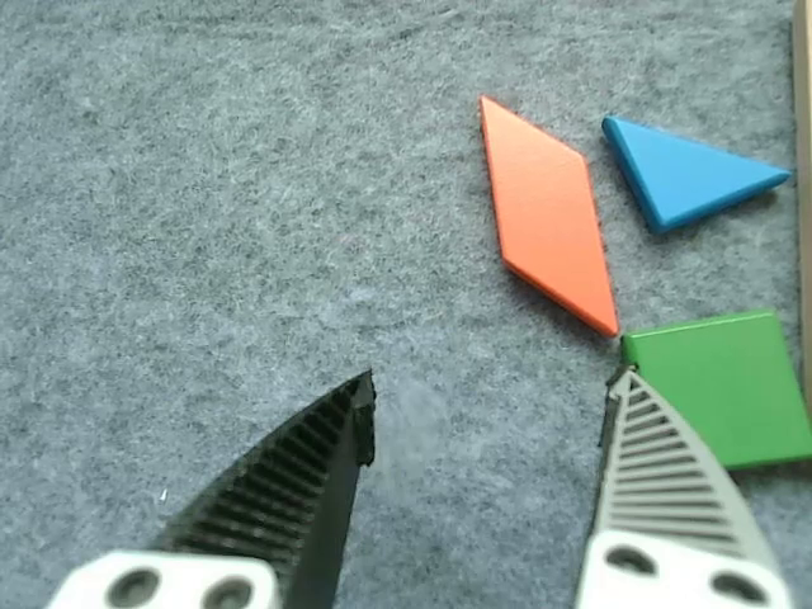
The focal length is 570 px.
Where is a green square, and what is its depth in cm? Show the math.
Pixel: (730, 387)
Edge pixels: (703, 320), (731, 469)
Size in pixels = √((731 − 703)² + (469 − 320)²) = 152 px
Real size ≈ 3.4 cm
Distance from the camera = focal length × real size ÷ size in pixels = 570 × 3.4 ÷ 152 = 12.8 cm
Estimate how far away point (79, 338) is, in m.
0.178
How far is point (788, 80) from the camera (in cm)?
15.3
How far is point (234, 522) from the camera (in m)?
0.085
